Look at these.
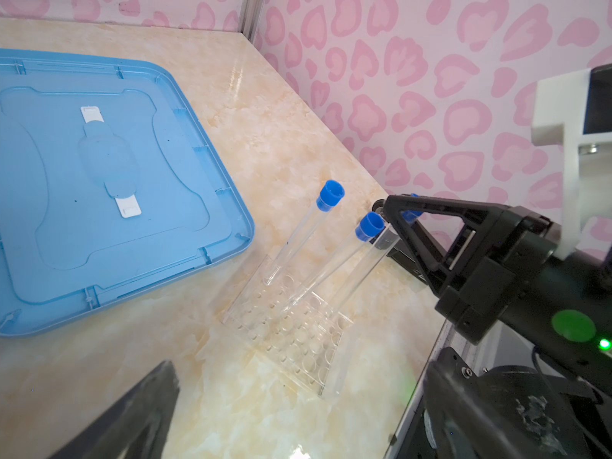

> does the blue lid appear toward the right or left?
left
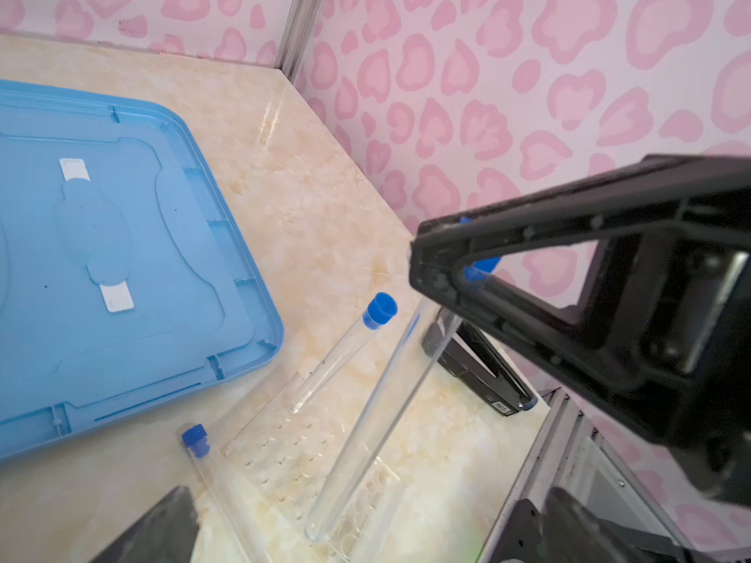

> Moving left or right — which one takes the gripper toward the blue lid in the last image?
left
